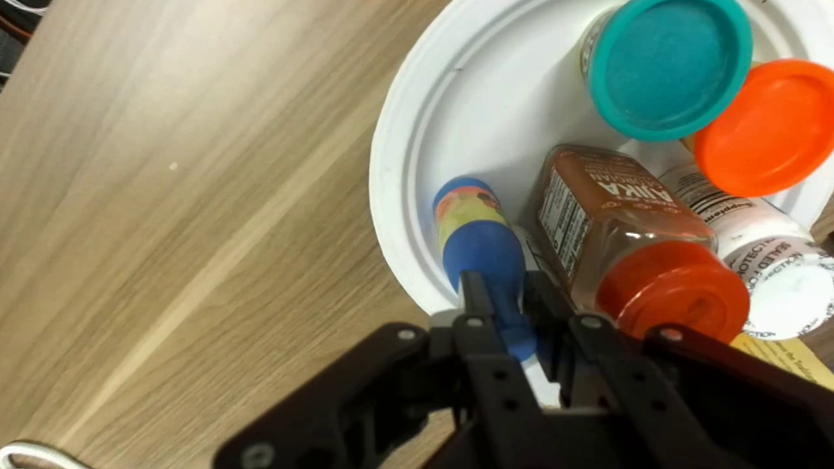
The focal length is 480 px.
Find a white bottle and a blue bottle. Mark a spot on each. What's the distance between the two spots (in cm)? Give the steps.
White bottle: pixel (771, 260), depth ≈ 17.0 cm
Blue bottle: pixel (482, 245), depth ≈ 17.9 cm
Difference in the image plane ≈ 10.2 cm
Depth difference = 17.9 − 17.0 = 0.9 cm
Distance = √(difference in the image plane² + depth difference²) = √(10.2² + 0.9²) = 10.2 cm
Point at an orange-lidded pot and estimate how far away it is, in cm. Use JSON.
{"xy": [769, 126], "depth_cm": 17.4}
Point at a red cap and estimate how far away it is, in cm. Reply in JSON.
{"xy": [676, 289], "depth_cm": 14.4}
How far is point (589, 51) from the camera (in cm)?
18.2
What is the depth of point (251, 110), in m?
0.223
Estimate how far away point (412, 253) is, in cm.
24.3
